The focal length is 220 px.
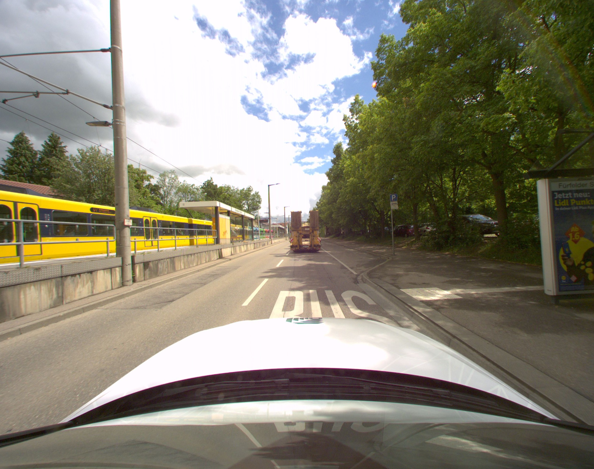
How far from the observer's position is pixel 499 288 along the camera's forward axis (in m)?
5.03

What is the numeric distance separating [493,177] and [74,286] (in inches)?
609

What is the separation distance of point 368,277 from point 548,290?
3.97m

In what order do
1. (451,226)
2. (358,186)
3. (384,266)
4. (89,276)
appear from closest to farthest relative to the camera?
(89,276)
(384,266)
(451,226)
(358,186)

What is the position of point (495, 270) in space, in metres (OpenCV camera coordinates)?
(6.17, 1.17, 7.07)

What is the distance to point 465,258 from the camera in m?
10.1

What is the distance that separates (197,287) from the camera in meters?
6.78

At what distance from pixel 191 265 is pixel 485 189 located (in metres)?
18.4

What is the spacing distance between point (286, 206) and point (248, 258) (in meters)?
50.5

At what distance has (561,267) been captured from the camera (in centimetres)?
390

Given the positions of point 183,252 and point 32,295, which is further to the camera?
point 183,252

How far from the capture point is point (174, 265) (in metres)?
8.91

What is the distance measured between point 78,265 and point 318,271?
7257mm

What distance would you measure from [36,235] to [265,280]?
33.8 feet

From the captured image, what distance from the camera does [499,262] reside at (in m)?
8.50

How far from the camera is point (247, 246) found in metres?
20.6

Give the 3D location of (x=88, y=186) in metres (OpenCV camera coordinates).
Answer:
(-19.96, -4.33, 20.88)

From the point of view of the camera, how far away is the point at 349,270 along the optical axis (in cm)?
940

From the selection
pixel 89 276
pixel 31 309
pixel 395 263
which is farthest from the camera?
pixel 395 263

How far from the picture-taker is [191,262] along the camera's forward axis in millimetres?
10241

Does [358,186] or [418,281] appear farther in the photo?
[358,186]

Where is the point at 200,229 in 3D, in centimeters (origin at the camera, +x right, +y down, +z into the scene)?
(-524, -17, 1160)

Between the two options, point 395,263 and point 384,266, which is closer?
point 384,266
